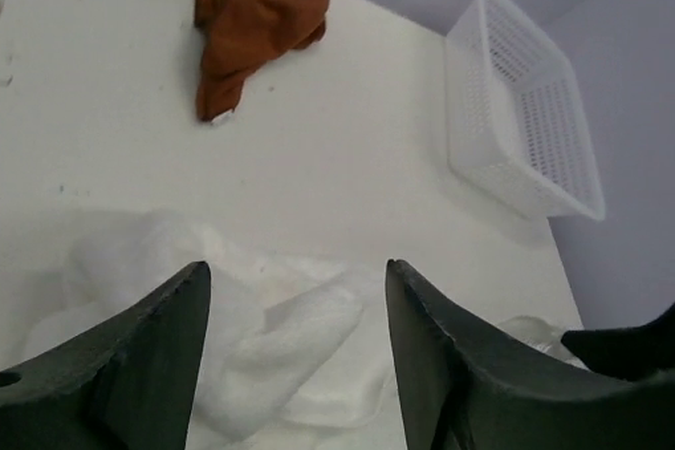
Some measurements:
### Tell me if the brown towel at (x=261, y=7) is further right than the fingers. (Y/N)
N.

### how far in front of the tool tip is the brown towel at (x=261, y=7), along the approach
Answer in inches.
Approx. 16.3 in.

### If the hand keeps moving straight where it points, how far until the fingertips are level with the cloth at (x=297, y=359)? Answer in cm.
Approx. 2.7 cm.

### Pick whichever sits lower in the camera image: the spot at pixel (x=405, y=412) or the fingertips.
The spot at pixel (x=405, y=412).

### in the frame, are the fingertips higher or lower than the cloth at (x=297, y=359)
Higher.

